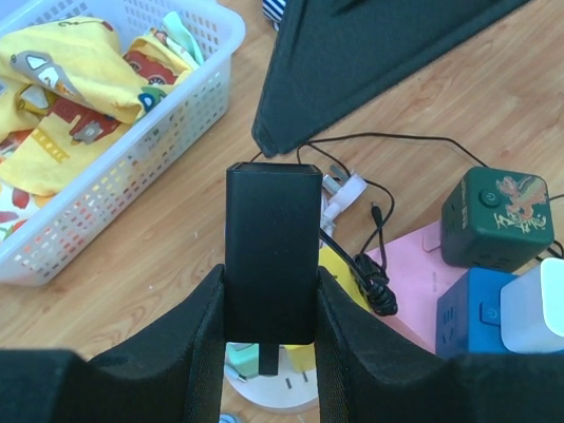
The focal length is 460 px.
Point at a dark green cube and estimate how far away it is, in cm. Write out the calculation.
Position in the image: (495, 213)
Endpoints: (442, 213), (551, 225)
Apparent size = sqrt((551 - 442)**2 + (225 - 213)**2) = 110 px
True size ~ 7.2 cm
Depth = focal length * true size / apparent size = 460 * 7.2 / 110 = 30.1 cm
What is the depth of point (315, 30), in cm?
10.9
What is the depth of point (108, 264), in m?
0.442
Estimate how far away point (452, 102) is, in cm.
47.3
